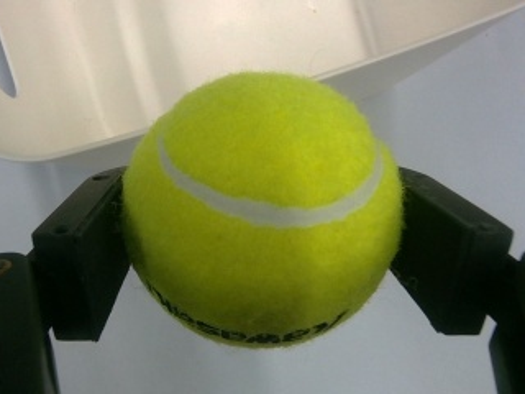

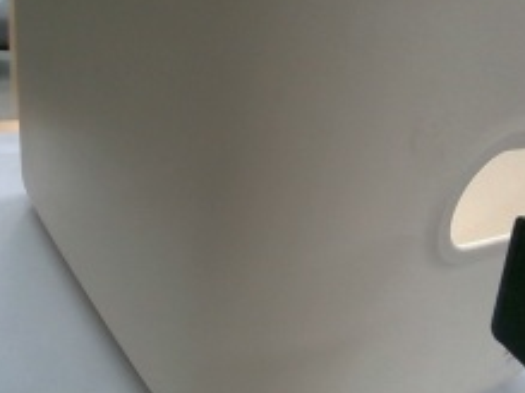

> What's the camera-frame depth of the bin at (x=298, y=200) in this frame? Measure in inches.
The depth is 4.7 inches.
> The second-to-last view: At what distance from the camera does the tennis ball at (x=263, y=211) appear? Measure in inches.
I'd say 2.7 inches.
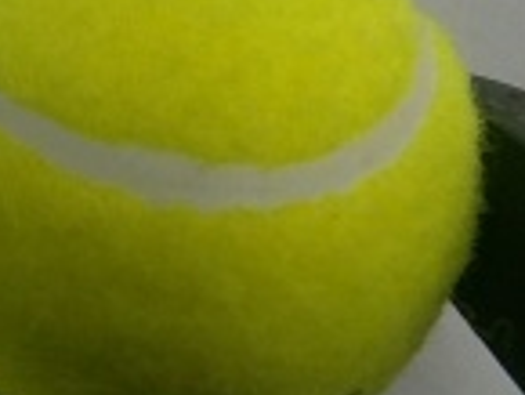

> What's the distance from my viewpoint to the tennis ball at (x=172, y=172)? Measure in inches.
Its depth is about 2.6 inches.
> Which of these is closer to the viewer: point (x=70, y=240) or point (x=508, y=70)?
That would be point (x=70, y=240).
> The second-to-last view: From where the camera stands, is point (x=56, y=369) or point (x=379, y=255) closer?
Point (x=379, y=255) is the nearer one.
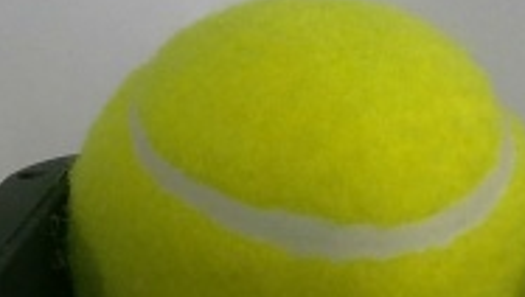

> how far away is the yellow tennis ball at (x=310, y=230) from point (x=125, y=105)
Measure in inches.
I'd say 1.3 inches.
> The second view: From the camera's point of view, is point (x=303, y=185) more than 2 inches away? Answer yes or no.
yes
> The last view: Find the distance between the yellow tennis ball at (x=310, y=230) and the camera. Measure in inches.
The yellow tennis ball at (x=310, y=230) sits about 2.6 inches away.
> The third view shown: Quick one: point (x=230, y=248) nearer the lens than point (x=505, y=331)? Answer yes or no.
yes
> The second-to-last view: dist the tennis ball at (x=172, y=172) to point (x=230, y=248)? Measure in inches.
About 0.3 inches.
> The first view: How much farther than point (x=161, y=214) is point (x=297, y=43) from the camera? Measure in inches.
Estimated 7.8 inches.
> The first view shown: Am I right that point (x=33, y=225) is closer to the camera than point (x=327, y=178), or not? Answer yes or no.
no
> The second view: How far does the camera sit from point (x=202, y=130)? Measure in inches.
5.0 inches or so.
